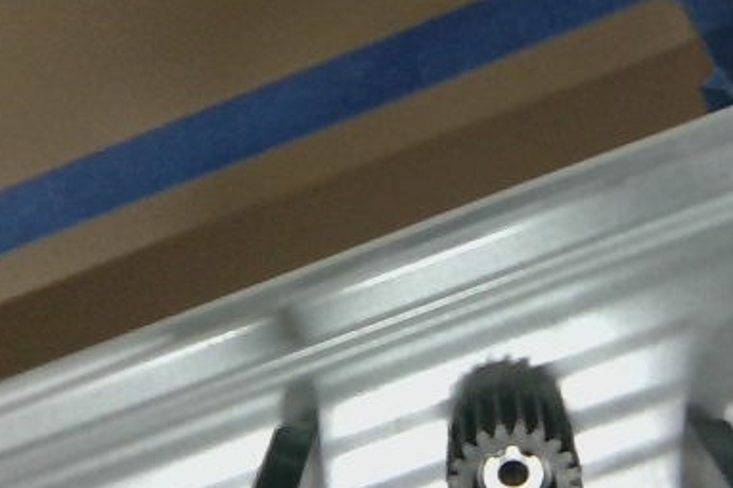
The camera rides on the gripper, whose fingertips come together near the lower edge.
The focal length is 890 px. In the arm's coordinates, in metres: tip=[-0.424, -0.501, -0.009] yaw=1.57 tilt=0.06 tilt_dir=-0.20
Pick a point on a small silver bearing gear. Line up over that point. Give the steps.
Small silver bearing gear: at (513, 462)
Where the gripper would land: (502, 472)
Error right in the image ~ 0.002 m
Error up in the image ~ 0.010 m
Image right, in the arm's axes = (cos(yaw), sin(yaw)) = (cos(1.57), sin(1.57)) = (0.001, 1.000)
Image up, in the arm's axes = (-sin(yaw), cos(yaw)) = (-1.000, 0.001)
Move = error right * image right + error up * image up = 0.002 * (0.001, 1.000) + 0.010 * (-1.000, 0.001) = (-0.010, 0.002) m
Target = tip + move = (-0.424, -0.501) + (-0.010, 0.002) = (-0.434, -0.499) m
Length of the move = sqrt((-0.010)**2 + 0.002**2) = 0.010 m
Lined up before the move (within 0.02 m)? 0.010 < 0.02, so yes
